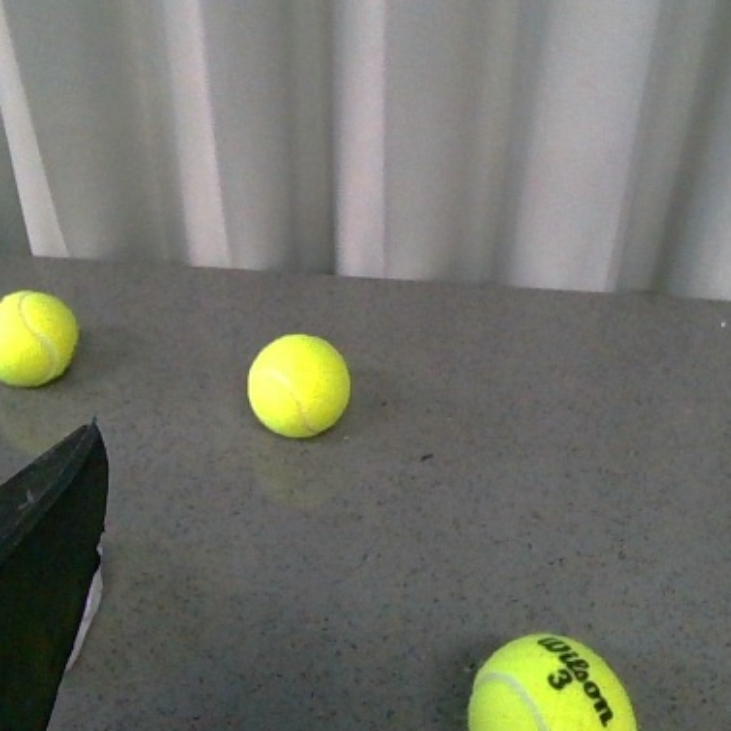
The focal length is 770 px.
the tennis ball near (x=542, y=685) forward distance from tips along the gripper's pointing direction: 11.1 cm.
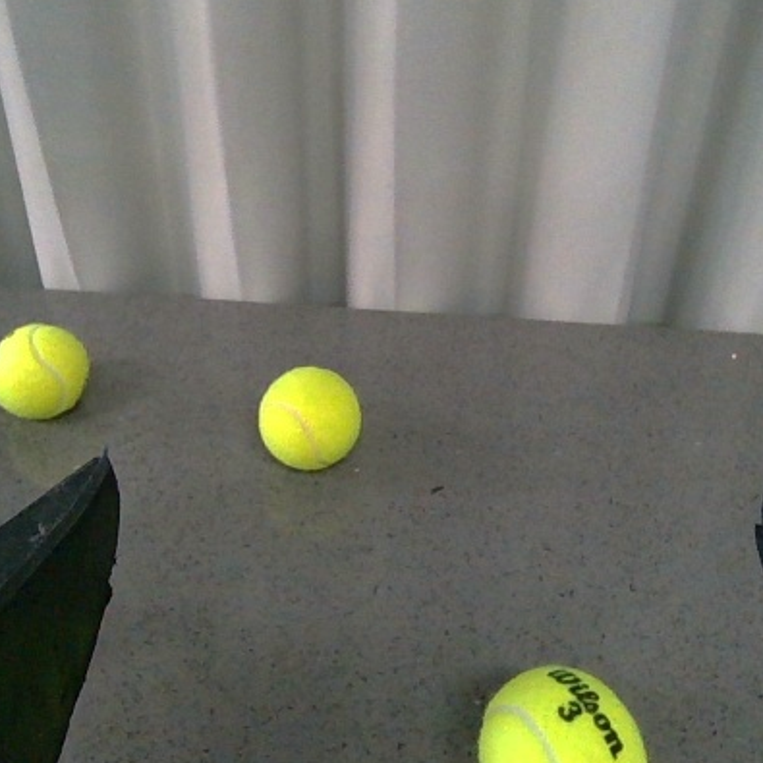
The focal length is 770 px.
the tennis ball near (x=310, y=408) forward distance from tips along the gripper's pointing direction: 32.5 cm.
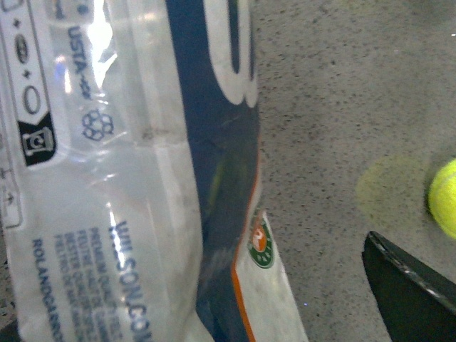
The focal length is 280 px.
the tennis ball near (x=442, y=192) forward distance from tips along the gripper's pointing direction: 8.8 cm.
